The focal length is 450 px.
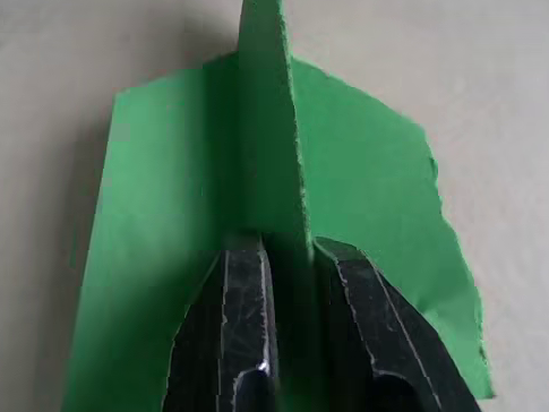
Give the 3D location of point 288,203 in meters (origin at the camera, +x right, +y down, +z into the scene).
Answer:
(0.003, -0.001, 0.094)

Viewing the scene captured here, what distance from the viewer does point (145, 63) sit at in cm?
14.5

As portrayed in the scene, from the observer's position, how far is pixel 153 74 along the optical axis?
143 millimetres

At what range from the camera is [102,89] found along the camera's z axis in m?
0.139

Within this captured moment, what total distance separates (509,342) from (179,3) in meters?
0.152

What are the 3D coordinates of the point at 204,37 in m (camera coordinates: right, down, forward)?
(-0.025, -0.059, 0.154)

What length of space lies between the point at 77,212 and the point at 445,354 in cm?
9.8

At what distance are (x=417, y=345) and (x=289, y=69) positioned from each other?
2.57 inches

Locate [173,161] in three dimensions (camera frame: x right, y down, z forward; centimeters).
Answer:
(-2.8, -1.2, 12.0)

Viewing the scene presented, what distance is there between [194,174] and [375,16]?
10.0 centimetres

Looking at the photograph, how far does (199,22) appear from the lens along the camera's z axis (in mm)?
157

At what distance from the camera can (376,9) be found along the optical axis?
0.169 meters

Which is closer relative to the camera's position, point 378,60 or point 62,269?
point 62,269

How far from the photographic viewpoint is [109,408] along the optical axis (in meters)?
0.084

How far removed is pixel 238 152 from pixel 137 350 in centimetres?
6.0

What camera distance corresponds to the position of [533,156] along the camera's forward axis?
146mm

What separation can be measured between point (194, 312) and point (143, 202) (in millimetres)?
52

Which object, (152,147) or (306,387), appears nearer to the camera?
(306,387)

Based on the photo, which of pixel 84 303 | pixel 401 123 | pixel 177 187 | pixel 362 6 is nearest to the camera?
pixel 84 303

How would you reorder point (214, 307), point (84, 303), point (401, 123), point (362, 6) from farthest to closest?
point (362, 6) → point (401, 123) → point (84, 303) → point (214, 307)

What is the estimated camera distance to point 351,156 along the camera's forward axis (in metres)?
0.130

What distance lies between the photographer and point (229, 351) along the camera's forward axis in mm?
61
